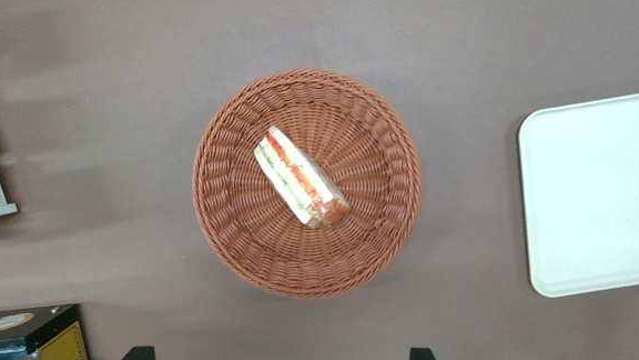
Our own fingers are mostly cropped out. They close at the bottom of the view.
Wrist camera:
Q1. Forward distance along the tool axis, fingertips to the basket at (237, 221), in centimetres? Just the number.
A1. 43.8

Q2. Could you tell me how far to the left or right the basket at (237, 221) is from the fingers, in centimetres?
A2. left 9.7

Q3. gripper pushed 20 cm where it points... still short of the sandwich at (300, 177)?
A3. yep

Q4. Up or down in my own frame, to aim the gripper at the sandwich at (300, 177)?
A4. up

